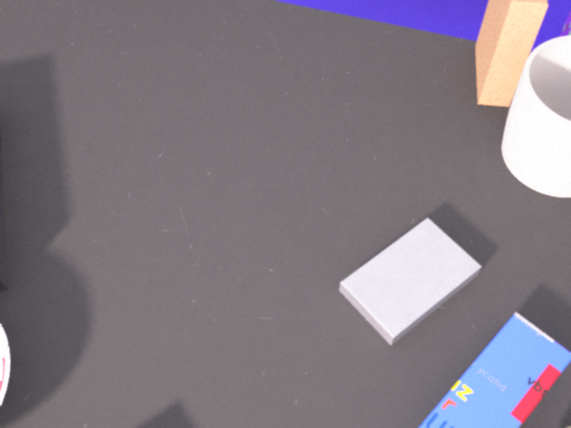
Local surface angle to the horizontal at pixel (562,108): 83 deg
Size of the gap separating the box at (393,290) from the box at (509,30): 11.5 cm
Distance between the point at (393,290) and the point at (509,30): 18.1 cm
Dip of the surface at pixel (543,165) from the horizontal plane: 86 deg
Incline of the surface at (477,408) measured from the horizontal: 0 deg
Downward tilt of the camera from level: 57 deg
